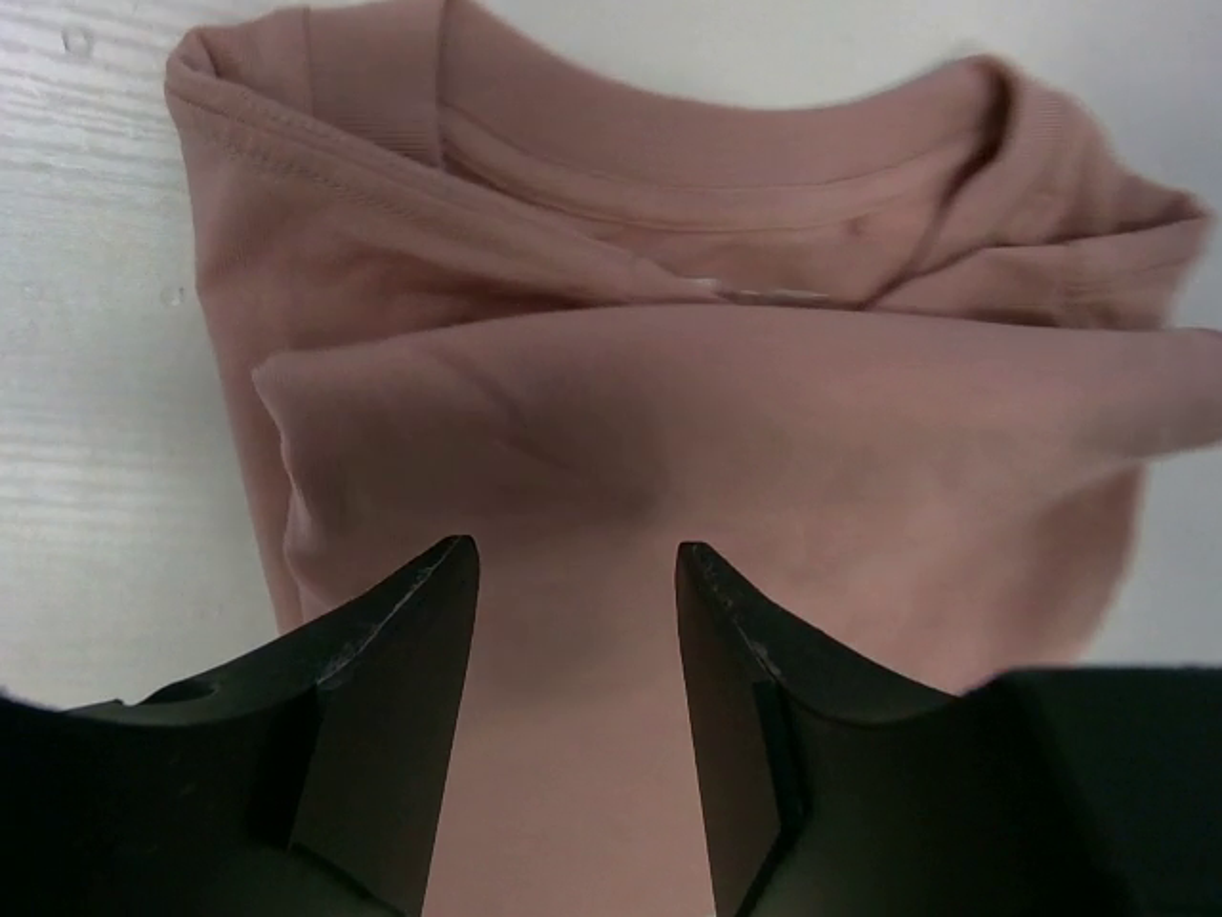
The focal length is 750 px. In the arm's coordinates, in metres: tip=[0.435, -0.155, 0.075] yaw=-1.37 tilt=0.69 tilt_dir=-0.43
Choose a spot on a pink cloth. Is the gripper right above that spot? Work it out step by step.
Pink cloth: pixel (485, 256)
Where the gripper would land: (543, 522)
Error right in the picture ≈ -0.006 m
Error up in the picture ≈ 0.055 m
Picture right, in the arm's axes = (cos(yaw), sin(yaw)) = (cos(-1.37), sin(-1.37)) = (0.199, -0.980)
Picture up, in the arm's axes = (-sin(yaw), cos(yaw)) = (0.980, 0.199)
Move = error right × picture right + error up × picture up = -0.006 × (0.199, -0.980) + 0.055 × (0.980, 0.199) = (0.053, 0.017) m
Target = tip + move = (0.435, -0.155) + (0.053, 0.017) = (0.488, -0.138) m
Length of the move = √(0.053² + 0.017²) = 0.056 m
Lined up (within 0.02 m)? 0.056 ≥ 0.02, so no
